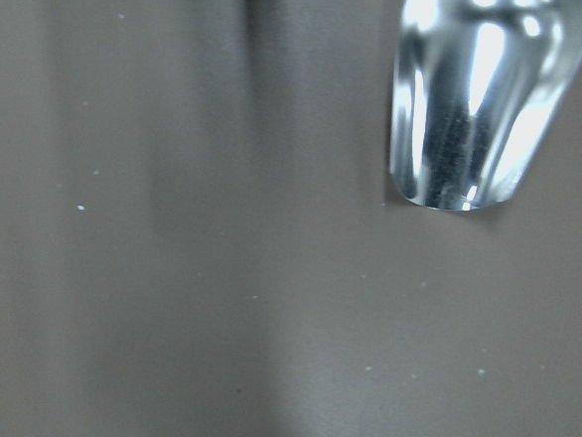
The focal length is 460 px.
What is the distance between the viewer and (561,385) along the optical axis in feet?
0.908

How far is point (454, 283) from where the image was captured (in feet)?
0.911

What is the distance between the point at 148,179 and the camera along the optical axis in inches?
11.05

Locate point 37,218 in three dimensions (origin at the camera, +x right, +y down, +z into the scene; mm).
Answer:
(-157, 0, 282)

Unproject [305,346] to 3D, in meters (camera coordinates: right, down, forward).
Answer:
(0.009, 0.078, 0.279)

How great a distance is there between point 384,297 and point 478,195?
0.264ft

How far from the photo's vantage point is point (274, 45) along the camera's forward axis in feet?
0.916

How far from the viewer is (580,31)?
25.2 cm

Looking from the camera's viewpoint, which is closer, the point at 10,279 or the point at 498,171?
the point at 498,171

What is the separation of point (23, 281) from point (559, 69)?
335 millimetres

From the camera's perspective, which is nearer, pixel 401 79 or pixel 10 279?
pixel 401 79

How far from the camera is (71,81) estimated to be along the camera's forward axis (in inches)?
11.08

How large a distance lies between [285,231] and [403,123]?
9.3 centimetres

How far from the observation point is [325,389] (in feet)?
0.916

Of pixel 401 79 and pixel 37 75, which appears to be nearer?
pixel 401 79

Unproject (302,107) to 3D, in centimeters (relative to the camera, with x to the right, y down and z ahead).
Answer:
(0.7, -6.7, 27.9)

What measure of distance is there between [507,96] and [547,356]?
15.6 cm

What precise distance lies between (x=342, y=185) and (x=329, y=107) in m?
0.048

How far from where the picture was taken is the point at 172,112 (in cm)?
28.0

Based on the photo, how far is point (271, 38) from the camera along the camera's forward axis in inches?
10.99

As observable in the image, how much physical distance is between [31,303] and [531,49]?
12.78 inches
